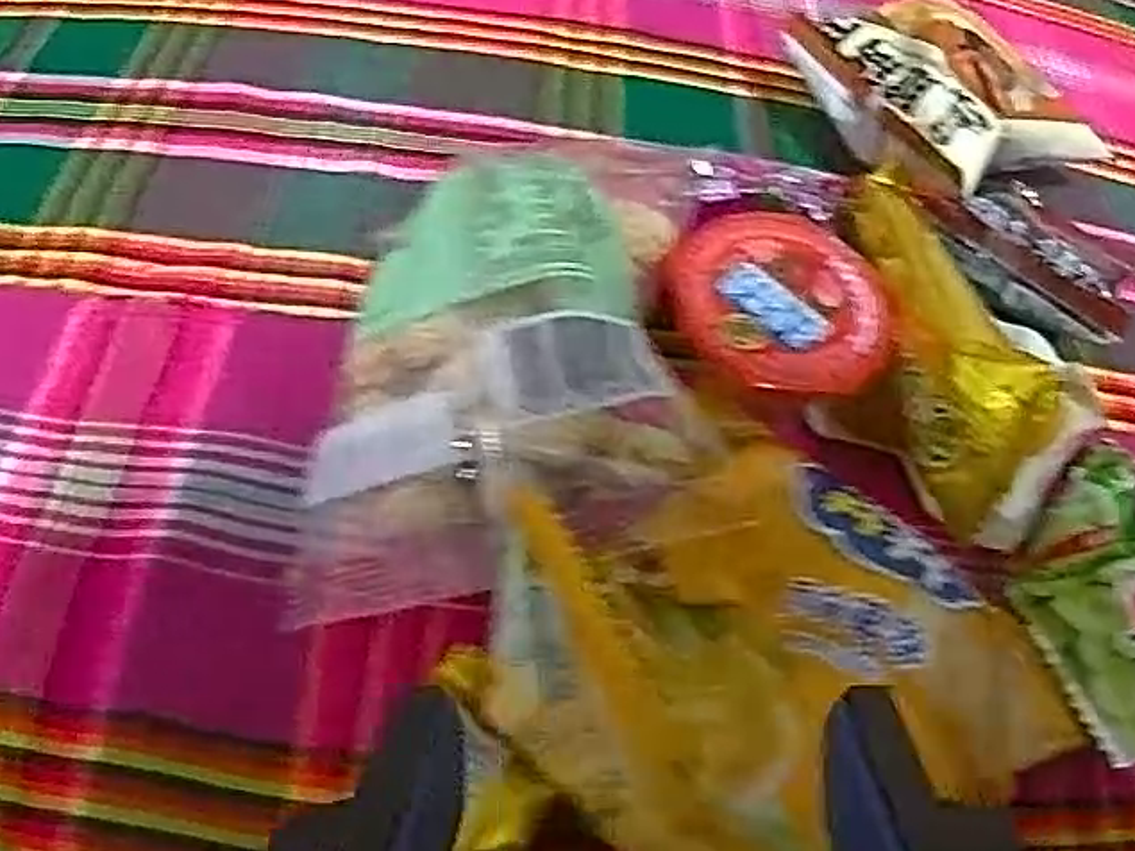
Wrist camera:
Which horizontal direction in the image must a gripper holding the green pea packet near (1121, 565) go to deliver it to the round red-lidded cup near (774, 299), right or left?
Left.

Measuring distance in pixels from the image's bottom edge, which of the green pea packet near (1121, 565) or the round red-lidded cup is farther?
The round red-lidded cup.

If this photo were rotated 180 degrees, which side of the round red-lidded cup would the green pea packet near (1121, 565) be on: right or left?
Left.

